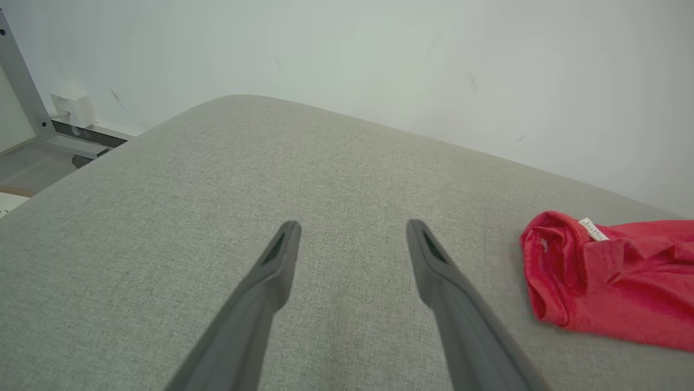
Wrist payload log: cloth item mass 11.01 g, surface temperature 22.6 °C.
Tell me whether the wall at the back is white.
Yes, the wall at the back is white.
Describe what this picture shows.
Two grey gripper fingers point over a grey fabric-like surface with a folded red cloth at the right and a white wall behind.
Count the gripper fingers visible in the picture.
Two gripper fingers
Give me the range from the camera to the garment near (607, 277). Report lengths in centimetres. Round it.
18 centimeters
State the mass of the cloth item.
11.01 g
